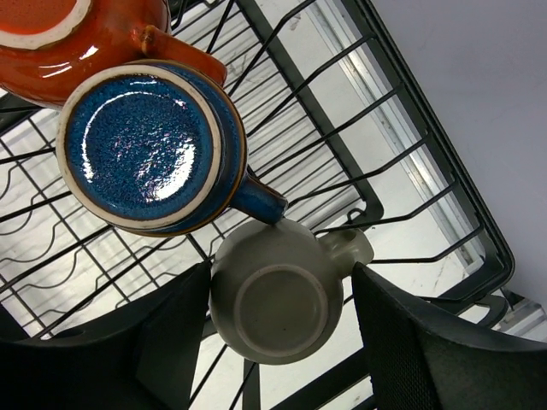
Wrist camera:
If the arm must stay on the far side of the beige cup at 278,292 from the blue cup at 152,141, which side of the beige cup at 278,292 should it be on, left or right? Answer in JSON.
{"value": "right"}
If the image is read out row by row starting from the top, is the orange mug reached before the blue cup at 152,141? Answer in JSON.
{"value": "yes"}
If the camera had to face the orange mug squarely, which way would it rotate, left or right? Answer in JSON.
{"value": "left"}
When a scanner sweeps this picture from top to bottom, does it reach the orange mug later than the blue cup at 152,141? Answer in JSON.
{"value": "no"}
To check whether a tray fits between them, you run a ruler from the blue cup at 152,141 toward the orange mug. Which way in the picture does it point, right or left? Answer in JSON.
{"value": "left"}
